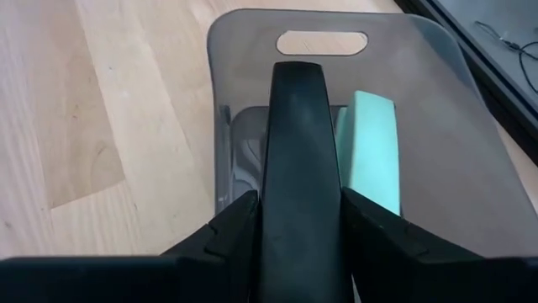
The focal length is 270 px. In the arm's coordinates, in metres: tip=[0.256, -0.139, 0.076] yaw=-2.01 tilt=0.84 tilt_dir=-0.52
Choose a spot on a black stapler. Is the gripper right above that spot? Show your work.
Black stapler: pixel (303, 176)
Going straight down, the gripper lands at: (296, 200)
Gap right in the picture ≈ 0.001 m
Gap up in the picture ≈ 0.006 m
Picture right, in the arm's axes = (cos(yaw), sin(yaw)) = (cos(-2.01), sin(-2.01)) = (-0.425, -0.905)
Picture up, in the arm's axes = (-sin(yaw), cos(yaw)) = (0.905, -0.425)
Move = gap right · picture right + gap up · picture up = 0.001 · (-0.425, -0.905) + 0.006 · (0.905, -0.425) = (0.005, -0.003) m
Goal = tip + move = (0.256, -0.139) + (0.005, -0.003) = (0.261, -0.142) m
Length of the move = √(0.005² + (-0.003)²) = 0.006 m
Lined up (within 0.02 m)? 0.006 < 0.02, so yes
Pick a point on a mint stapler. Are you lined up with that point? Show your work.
Mint stapler: pixel (369, 144)
Going straight down, the gripper lands at: (296, 200)
Gap right in the picture ≈ 0.049 m
Gap up in the picture ≈ 0.043 m
Picture right, in the arm's axes = (cos(yaw), sin(yaw)) = (cos(-2.01), sin(-2.01)) = (-0.425, -0.905)
Picture up, in the arm's axes = (-sin(yaw), cos(yaw)) = (0.905, -0.425)
Move = gap right · picture right + gap up · picture up = 0.049 · (-0.425, -0.905) + 0.043 · (0.905, -0.425) = (0.018, -0.063) m
Goal = tip + move = (0.256, -0.139) + (0.018, -0.063) = (0.274, -0.202) m
Length of the move = √(0.018² + (-0.063)²) = 0.066 m
Lined up (within 0.02 m)? 0.066 ≥ 0.02, so no
